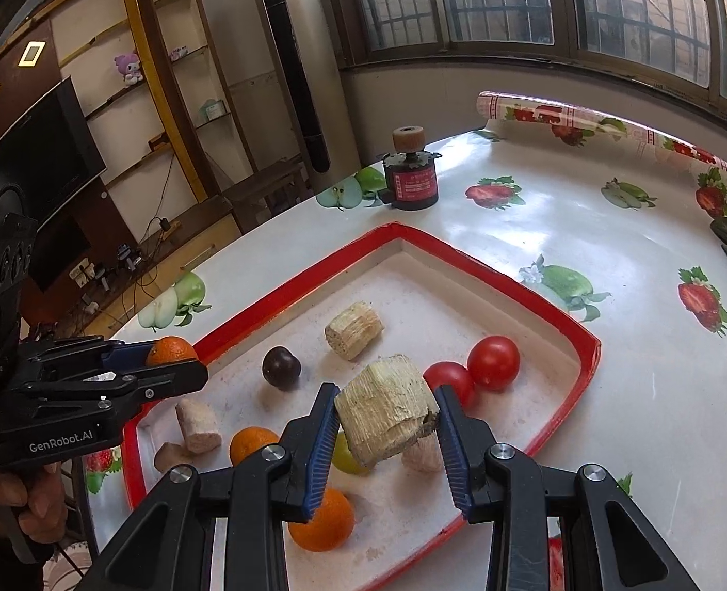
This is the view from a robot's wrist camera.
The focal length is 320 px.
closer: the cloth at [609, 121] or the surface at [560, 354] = surface at [560, 354]
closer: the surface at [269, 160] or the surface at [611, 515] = surface at [611, 515]
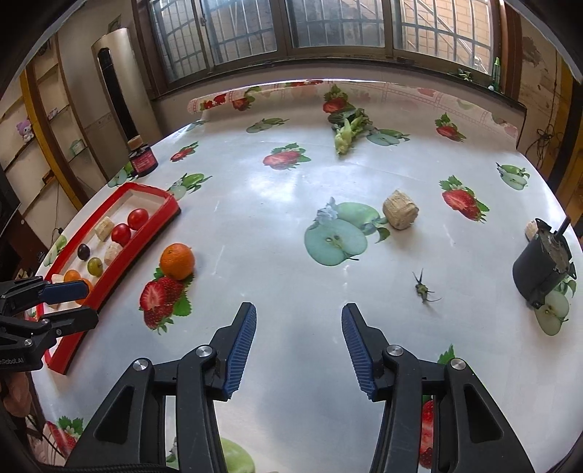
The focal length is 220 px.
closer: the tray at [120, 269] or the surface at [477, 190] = tray at [120, 269]
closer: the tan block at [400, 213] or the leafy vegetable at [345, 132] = tan block
